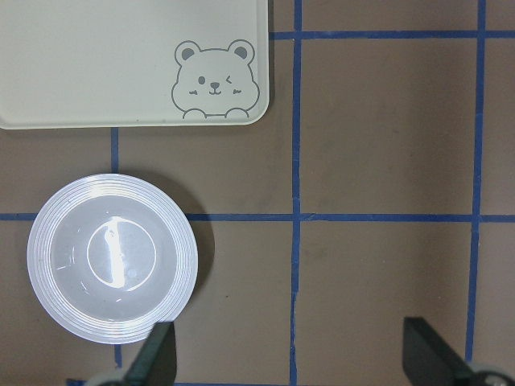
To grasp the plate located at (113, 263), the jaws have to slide left.
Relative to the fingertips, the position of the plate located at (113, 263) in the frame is higher.
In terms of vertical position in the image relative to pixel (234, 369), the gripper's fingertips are further up.
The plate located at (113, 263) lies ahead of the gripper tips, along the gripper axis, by 341mm.
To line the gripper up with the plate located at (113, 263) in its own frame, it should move 210mm to the left and 76mm down.
